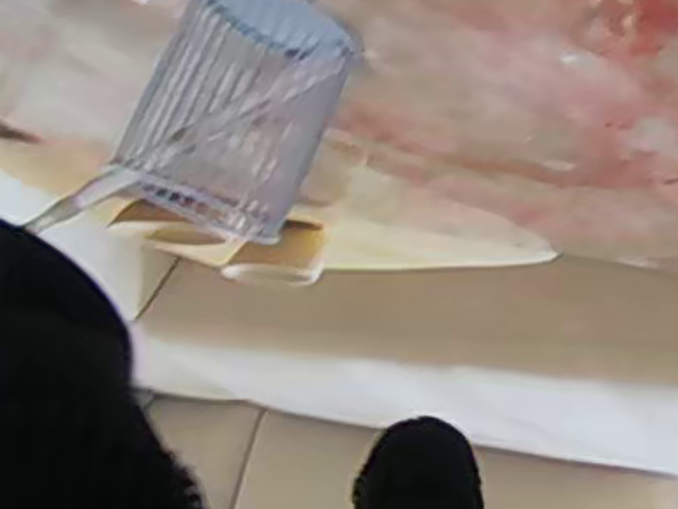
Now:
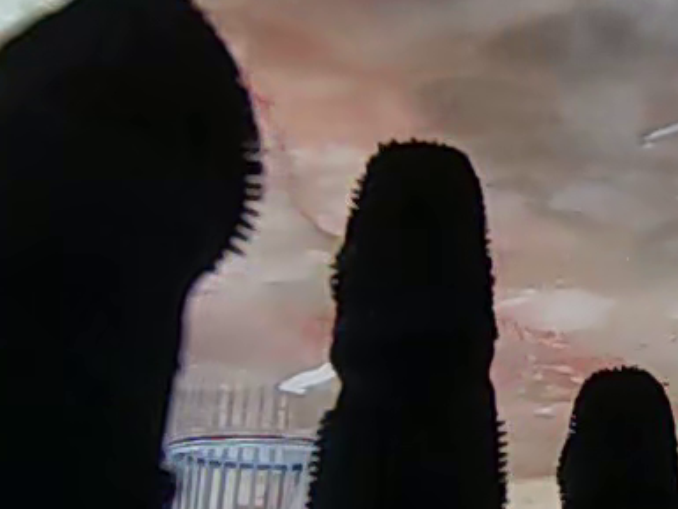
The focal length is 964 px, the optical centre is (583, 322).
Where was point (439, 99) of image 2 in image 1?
out of view
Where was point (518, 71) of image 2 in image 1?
out of view
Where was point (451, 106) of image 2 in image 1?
out of view
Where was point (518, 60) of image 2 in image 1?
out of view
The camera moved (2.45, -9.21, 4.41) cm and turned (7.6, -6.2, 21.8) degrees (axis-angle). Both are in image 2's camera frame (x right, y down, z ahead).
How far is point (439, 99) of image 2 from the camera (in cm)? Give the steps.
Same point in image 1: out of view, so can't triangulate
Depth by eye ≈ 14.9 cm
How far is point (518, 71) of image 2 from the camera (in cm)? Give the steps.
Same point in image 1: out of view, so can't triangulate
Depth by eye ≈ 14.2 cm
